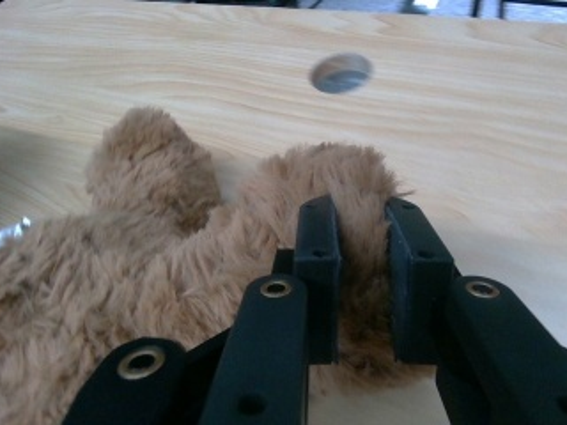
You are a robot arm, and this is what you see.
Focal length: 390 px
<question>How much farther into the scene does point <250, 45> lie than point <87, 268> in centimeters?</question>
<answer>20.2 centimetres</answer>
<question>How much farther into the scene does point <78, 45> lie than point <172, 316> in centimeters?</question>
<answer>32.4 centimetres</answer>
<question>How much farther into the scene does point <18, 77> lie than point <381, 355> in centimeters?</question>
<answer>34.1 centimetres</answer>
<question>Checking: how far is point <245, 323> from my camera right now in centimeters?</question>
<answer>6.4 centimetres</answer>
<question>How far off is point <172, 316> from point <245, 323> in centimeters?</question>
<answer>6.8 centimetres</answer>
